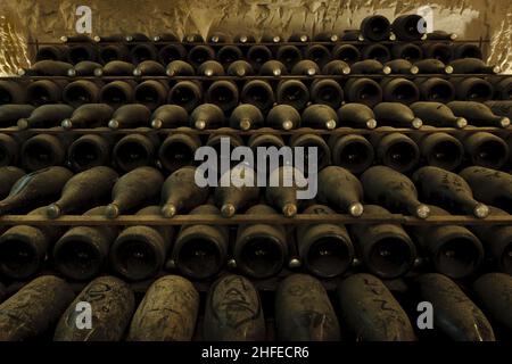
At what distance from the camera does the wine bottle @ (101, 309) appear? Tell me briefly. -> Estimated at 692 mm.
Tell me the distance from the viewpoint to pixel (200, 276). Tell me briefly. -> 775 mm from the camera.
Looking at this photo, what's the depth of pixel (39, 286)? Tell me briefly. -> I'd estimate 741 mm.
